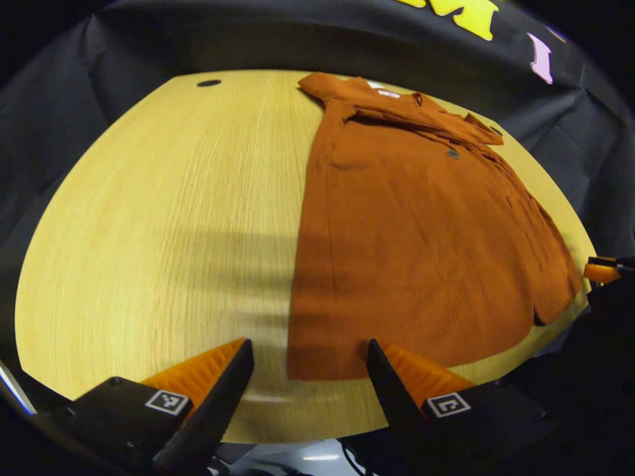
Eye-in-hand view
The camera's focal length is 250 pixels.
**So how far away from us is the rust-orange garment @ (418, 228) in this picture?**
About 228 millimetres.

